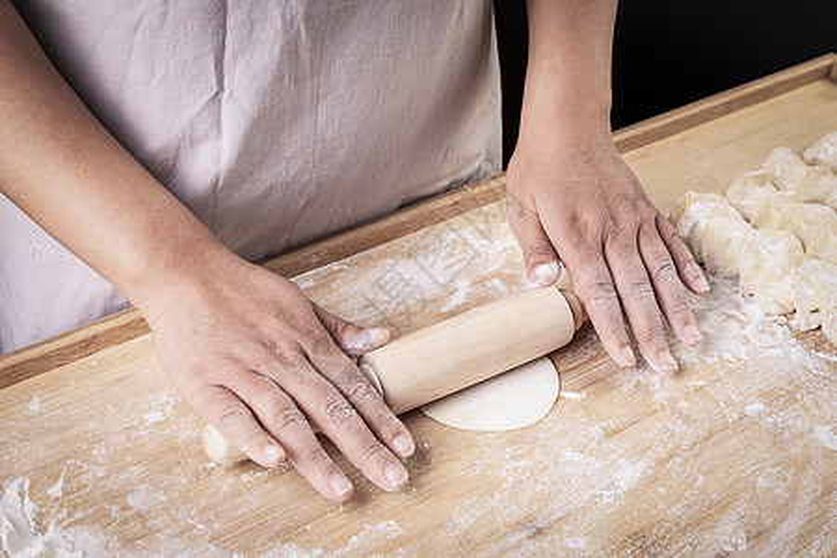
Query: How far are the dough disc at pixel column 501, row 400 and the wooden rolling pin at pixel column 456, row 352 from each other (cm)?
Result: approx. 4.0 cm
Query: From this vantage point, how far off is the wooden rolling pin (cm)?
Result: approx. 64.0 cm
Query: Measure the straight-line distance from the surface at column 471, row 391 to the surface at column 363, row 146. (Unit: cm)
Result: approx. 17.3 cm
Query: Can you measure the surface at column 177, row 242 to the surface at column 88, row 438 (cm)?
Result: approx. 11.3 cm
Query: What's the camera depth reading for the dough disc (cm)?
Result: approx. 65.5 cm
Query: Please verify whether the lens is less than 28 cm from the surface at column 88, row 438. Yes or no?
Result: no
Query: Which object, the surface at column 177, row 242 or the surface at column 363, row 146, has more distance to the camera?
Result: the surface at column 363, row 146
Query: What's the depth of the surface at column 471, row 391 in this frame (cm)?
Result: approx. 66.3 cm
